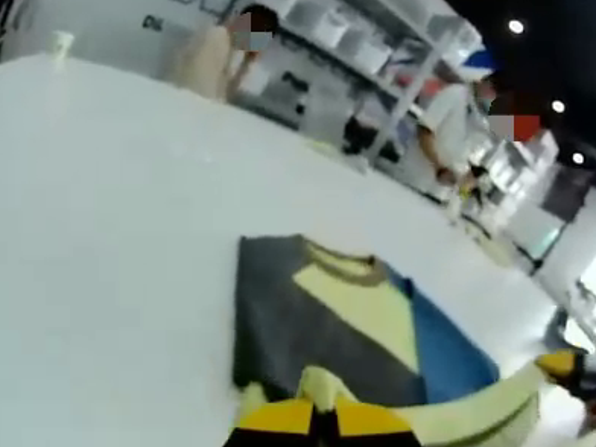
- lens-to-point <295, 67> distance: 260.6 cm
- depth separation point <104, 438> to the garment seen at <344, 335>: 16.9 cm
- foreground pick, point <107, 326> vs point <572, 231>: point <107, 326>
- depth at point <519, 272>: 137.1 cm
